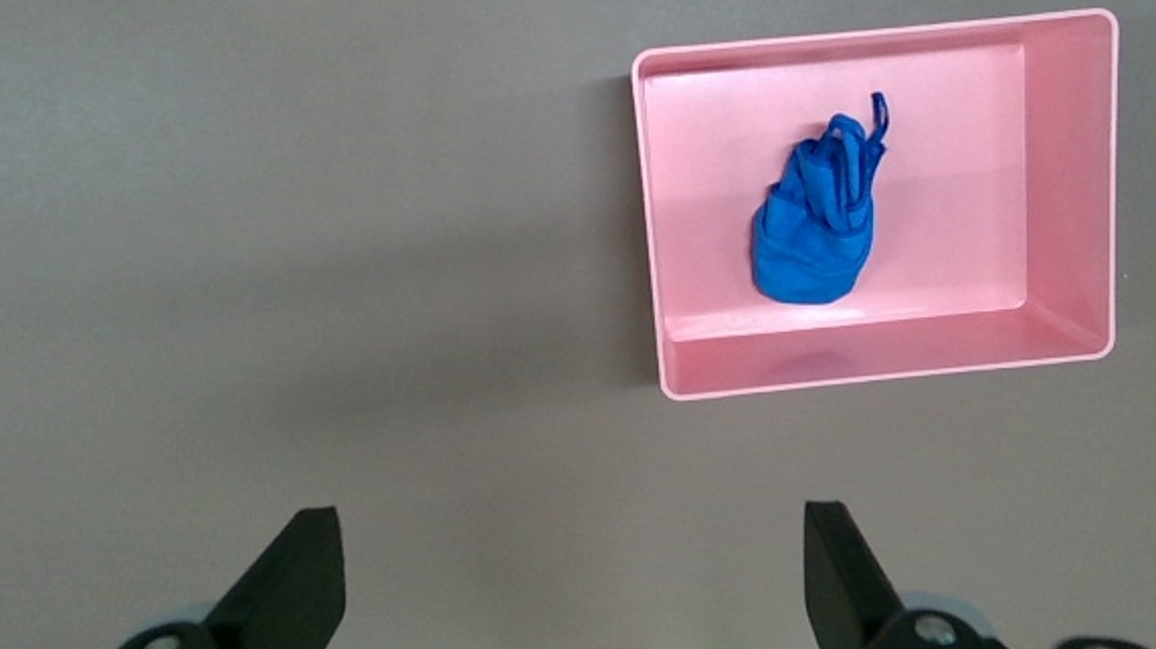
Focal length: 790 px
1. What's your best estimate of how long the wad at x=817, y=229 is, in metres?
0.142 metres
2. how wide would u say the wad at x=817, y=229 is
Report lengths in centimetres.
7.6 centimetres
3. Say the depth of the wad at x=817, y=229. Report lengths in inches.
23.7 inches
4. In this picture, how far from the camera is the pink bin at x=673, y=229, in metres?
0.627 metres
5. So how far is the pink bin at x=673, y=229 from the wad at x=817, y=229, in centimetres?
11.2 centimetres
